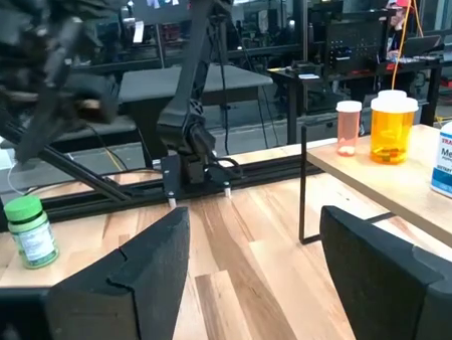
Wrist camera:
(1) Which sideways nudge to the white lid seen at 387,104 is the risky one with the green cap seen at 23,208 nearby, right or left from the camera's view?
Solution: Left.
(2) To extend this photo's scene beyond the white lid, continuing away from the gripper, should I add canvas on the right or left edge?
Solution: Right.
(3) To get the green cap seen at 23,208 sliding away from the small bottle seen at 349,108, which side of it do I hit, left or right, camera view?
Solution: Right.
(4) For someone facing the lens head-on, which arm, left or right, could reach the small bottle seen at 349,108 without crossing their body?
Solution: Left.
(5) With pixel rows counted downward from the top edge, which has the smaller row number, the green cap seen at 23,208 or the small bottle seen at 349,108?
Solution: The small bottle.
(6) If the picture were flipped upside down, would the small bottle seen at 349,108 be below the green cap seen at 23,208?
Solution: Yes.
